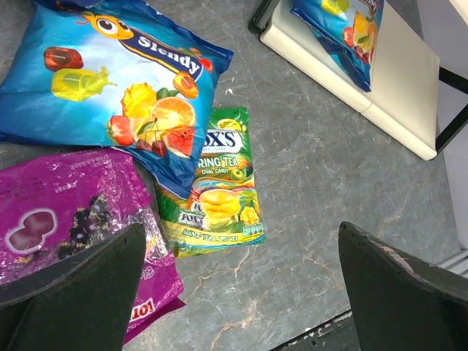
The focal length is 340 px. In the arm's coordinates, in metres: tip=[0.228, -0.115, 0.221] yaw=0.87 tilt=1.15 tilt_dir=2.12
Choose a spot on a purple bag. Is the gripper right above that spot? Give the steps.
Purple bag: pixel (37, 211)
Where the gripper would land: (115, 237)
Offset right in the image: about -0.070 m
Offset up in the image: about 0.017 m
Image right, in the arm's axes = (cos(yaw), sin(yaw)) = (cos(0.87), sin(0.87)) = (0.645, 0.764)
Image up, in the arm's axes = (-sin(yaw), cos(yaw)) = (-0.764, 0.645)
Move = offset right * image right + offset up * image up = -0.070 * (0.645, 0.764) + 0.017 * (-0.764, 0.645) = (-0.058, -0.043) m
New position = tip + move = (0.228, -0.115) + (-0.058, -0.043) = (0.170, -0.158) m
Length of the move = sqrt((-0.058)^2 + (-0.043)^2) = 0.072 m
Lined up (within 0.02 m)? 0.072 >= 0.02, so no
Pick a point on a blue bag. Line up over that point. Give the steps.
Blue bag: pixel (342, 22)
Where the gripper would land: (115, 237)
Offset right in the image: about 0.274 m
Offset up in the image: about 0.297 m
Image right, in the arm's axes = (cos(yaw), sin(yaw)) = (cos(0.87), sin(0.87)) = (0.645, 0.764)
Image up, in the arm's axes = (-sin(yaw), cos(yaw)) = (-0.764, 0.645)
Move = offset right * image right + offset up * image up = 0.274 * (0.645, 0.764) + 0.297 * (-0.764, 0.645) = (-0.050, 0.401) m
New position = tip + move = (0.228, -0.115) + (-0.050, 0.401) = (0.178, 0.286) m
Length of the move = sqrt((-0.050)^2 + 0.401^2) = 0.404 m
Lined up before the move (within 0.02 m)? 0.404 >= 0.02, so no
